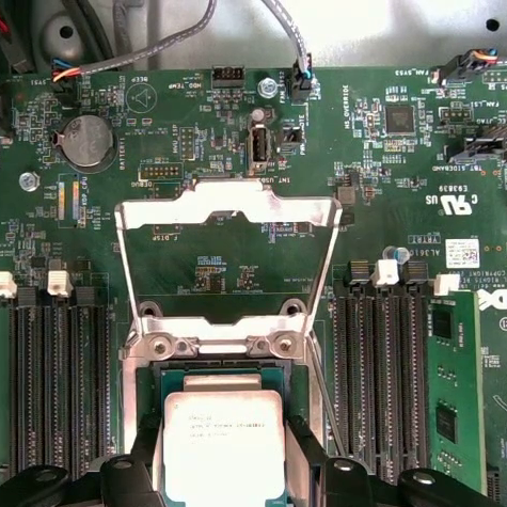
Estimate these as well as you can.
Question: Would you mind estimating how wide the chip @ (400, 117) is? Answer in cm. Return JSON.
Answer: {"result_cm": 1.1}

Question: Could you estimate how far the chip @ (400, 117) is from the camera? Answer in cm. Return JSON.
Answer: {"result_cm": 16.6}

